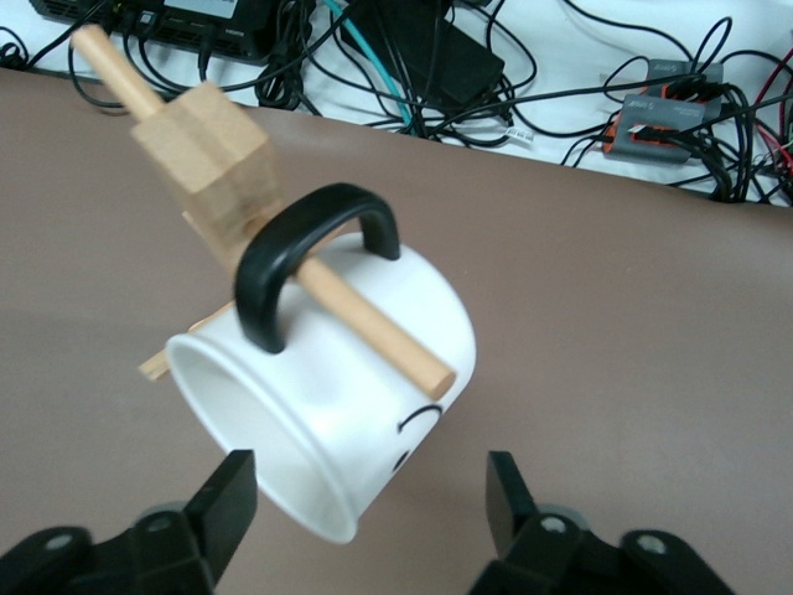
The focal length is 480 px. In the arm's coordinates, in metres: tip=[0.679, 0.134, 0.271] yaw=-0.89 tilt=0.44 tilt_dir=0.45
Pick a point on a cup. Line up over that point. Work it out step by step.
Cup: pixel (331, 420)
Where the gripper would land: (370, 484)
Error right in the image: about -0.013 m
Error up in the image: about 0.019 m
Image right, in the arm's axes = (cos(yaw), sin(yaw)) = (cos(-0.89), sin(-0.89)) = (0.629, -0.777)
Image up, in the arm's axes = (-sin(yaw), cos(yaw)) = (0.777, 0.629)
Move = error right * image right + error up * image up = -0.013 * (0.629, -0.777) + 0.019 * (0.777, 0.629) = (0.007, 0.022) m
Target = tip + move = (0.679, 0.134) + (0.007, 0.022) = (0.686, 0.156) m
Length of the move = sqrt(0.007^2 + 0.022^2) = 0.023 m
Lined up before the move (within 0.02 m)? 0.023 >= 0.02, so no
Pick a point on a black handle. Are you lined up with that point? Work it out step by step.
Black handle: pixel (285, 241)
Where the gripper would land: (370, 484)
Error right in the image: about -0.027 m
Error up in the image: about 0.065 m
Image right, in the arm's axes = (cos(yaw), sin(yaw)) = (cos(-0.89), sin(-0.89)) = (0.629, -0.777)
Image up, in the arm's axes = (-sin(yaw), cos(yaw)) = (0.777, 0.629)
Move = error right * image right + error up * image up = -0.027 * (0.629, -0.777) + 0.065 * (0.777, 0.629) = (0.034, 0.062) m
Target = tip + move = (0.679, 0.134) + (0.034, 0.062) = (0.713, 0.196) m
Length of the move = sqrt(0.034^2 + 0.062^2) = 0.071 m
Lined up (within 0.02 m)? 0.071 >= 0.02, so no
